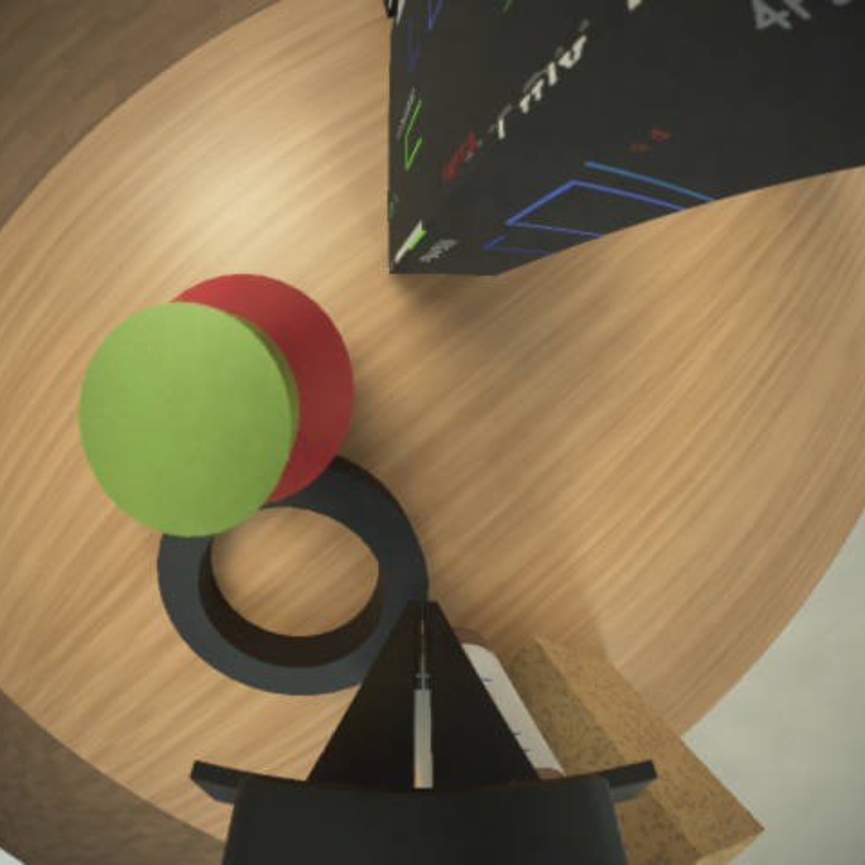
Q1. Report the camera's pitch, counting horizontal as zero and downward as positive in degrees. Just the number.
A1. 73

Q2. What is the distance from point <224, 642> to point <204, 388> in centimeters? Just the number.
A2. 15.4

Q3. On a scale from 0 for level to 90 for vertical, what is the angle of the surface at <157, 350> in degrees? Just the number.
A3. 0

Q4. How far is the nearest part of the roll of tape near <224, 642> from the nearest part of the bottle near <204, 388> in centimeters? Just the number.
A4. 0.6

